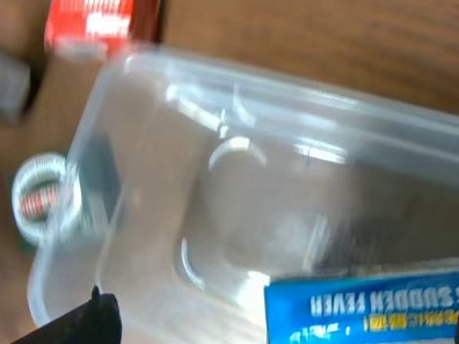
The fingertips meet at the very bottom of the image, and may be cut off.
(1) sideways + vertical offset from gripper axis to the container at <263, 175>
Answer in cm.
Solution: Left: 1.7 centimeters, down: 2.3 centimeters
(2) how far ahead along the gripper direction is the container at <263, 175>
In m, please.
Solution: Roughly 0.157 meters
